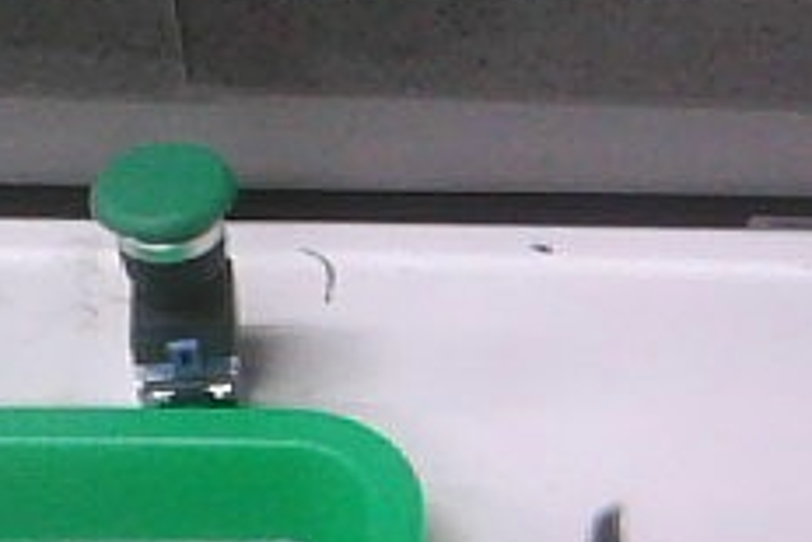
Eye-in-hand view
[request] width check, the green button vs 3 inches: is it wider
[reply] No.
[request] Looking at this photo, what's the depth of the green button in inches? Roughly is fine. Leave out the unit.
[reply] 18
